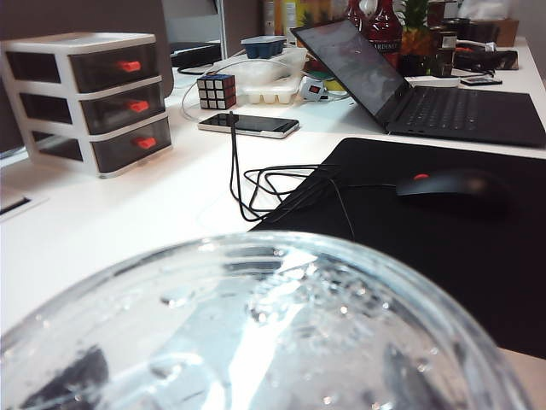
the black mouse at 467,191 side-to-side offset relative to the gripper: Right by 18.5 centimeters.
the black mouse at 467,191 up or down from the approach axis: Down.
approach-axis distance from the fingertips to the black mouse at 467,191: 26.9 centimeters.
